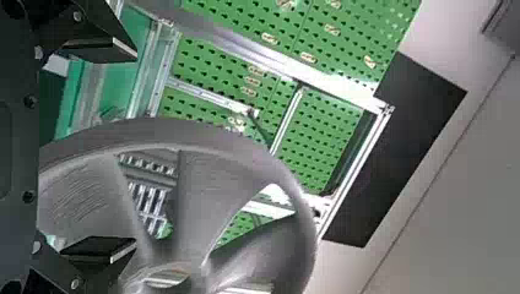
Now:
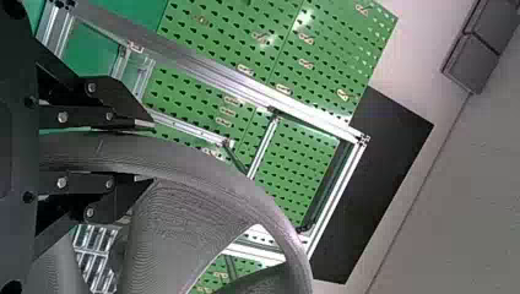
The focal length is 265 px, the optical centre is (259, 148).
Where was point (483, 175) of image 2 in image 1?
[518, 145]
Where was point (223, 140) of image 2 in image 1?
[248, 109]
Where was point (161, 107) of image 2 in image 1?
[188, 78]
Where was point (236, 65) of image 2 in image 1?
[260, 34]
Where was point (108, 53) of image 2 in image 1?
[144, 29]
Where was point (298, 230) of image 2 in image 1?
[322, 194]
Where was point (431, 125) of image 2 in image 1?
[463, 92]
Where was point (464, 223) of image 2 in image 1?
[491, 193]
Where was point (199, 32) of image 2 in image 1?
[222, 1]
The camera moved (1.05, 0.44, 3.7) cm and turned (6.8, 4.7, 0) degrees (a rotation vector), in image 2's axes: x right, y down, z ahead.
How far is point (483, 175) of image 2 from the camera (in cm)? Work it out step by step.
Match in image 1: (518, 145)
Lens distortion: small
Corrected for the turn = (518, 145) rotated by (-6.8, -4.7, 0) degrees = (480, 176)
Parallax in x = 480 - 483 = -3 px, too small to triangulate
Depth by eye ≈ 154.6 cm
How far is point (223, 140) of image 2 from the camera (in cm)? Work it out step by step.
Match in image 1: (248, 109)
Lens distortion: small
Corrected for the turn = (248, 109) rotated by (-6.8, -4.7, 0) degrees = (226, 141)
Parallax in x = 226 - 223 = 3 px, too small to triangulate
Depth by eye ≈ 117.3 cm
